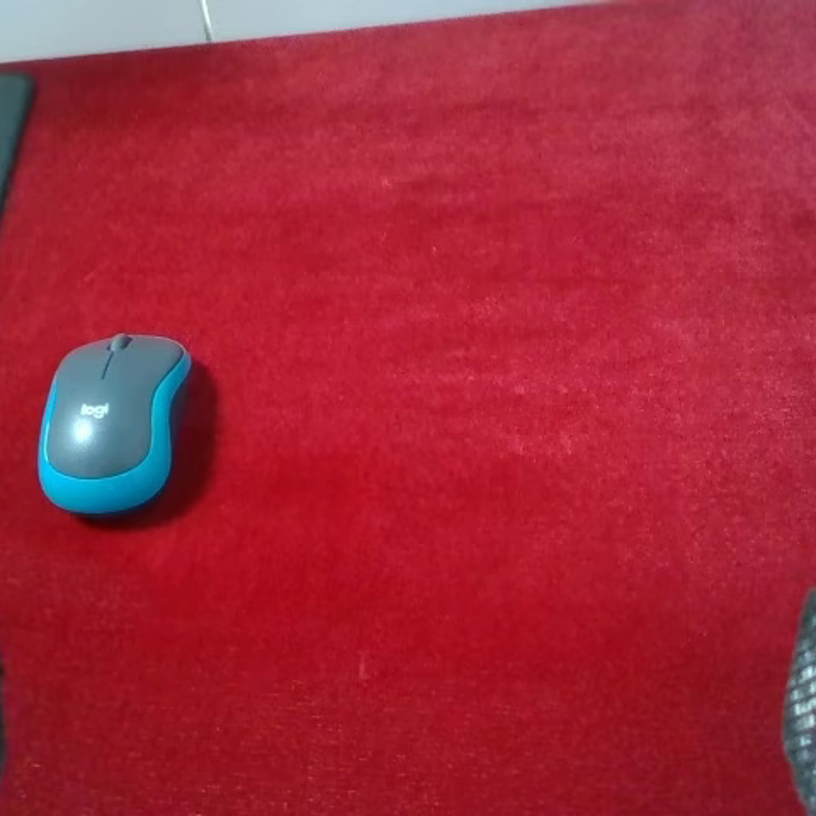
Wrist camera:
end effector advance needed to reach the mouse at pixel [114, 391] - 297 millimetres
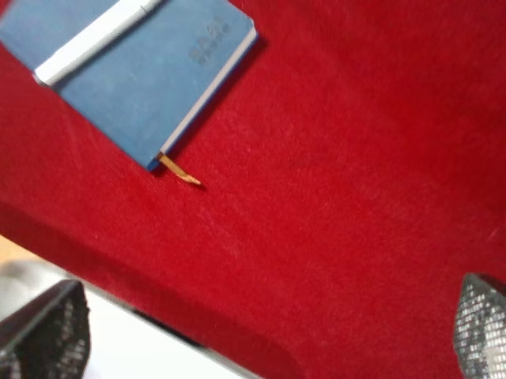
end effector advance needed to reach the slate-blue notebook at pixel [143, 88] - 343 millimetres
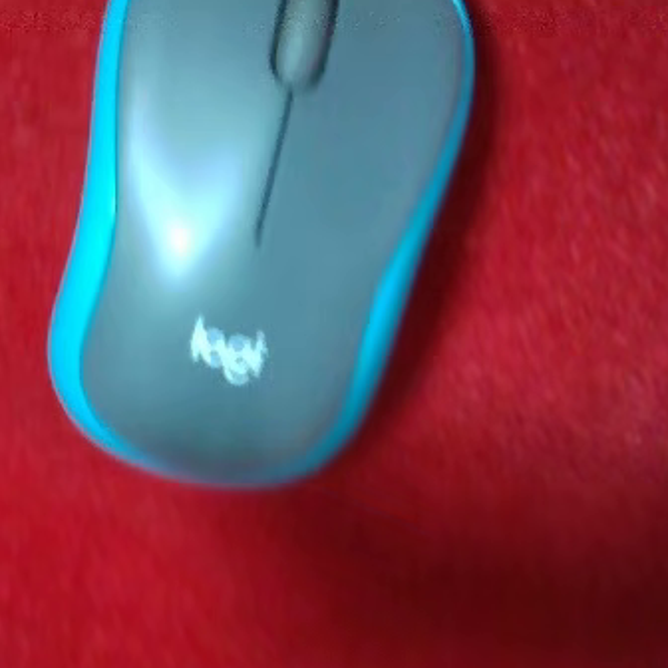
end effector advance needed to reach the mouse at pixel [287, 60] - 81 millimetres
